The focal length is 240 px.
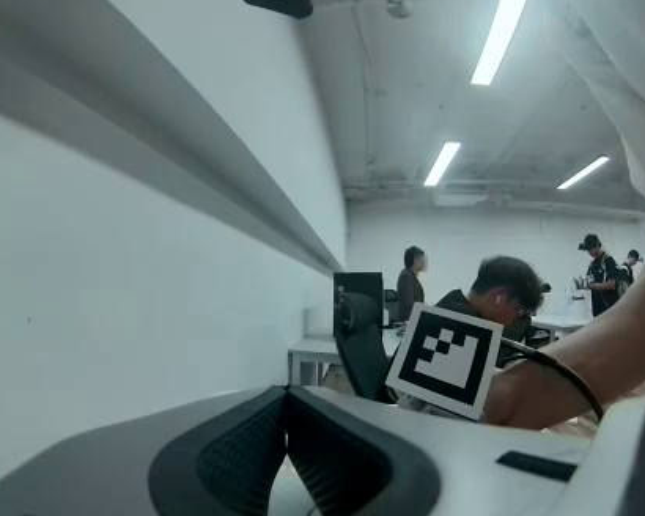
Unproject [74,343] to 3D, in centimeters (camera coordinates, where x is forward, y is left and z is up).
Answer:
(25.7, 41.0, -14.4)

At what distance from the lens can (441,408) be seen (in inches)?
5.17

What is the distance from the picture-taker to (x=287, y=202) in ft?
3.559

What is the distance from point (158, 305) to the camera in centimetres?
46.5

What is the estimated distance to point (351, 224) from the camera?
5.123m

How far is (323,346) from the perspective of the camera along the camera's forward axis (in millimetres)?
1564

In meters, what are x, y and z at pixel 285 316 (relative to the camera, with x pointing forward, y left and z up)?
(1.379, 0.216, -0.354)

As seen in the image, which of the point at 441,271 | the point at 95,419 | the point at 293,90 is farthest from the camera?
the point at 441,271

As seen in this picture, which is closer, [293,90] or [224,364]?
[224,364]

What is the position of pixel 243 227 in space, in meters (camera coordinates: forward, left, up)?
(0.933, 0.323, 0.128)

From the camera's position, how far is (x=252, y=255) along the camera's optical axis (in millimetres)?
997

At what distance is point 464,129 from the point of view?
3205mm

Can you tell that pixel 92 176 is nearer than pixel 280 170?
Yes

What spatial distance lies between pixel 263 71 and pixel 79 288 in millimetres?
965

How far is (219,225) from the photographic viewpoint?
755 mm

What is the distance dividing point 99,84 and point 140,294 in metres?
0.462

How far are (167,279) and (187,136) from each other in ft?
1.304

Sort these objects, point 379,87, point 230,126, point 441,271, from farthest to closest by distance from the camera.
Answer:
point 441,271 > point 379,87 > point 230,126

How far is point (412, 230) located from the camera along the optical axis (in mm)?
4946

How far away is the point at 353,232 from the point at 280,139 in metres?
4.206

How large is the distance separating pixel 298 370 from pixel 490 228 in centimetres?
517.7

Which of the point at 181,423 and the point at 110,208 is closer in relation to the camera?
the point at 181,423

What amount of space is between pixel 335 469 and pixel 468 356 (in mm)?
117
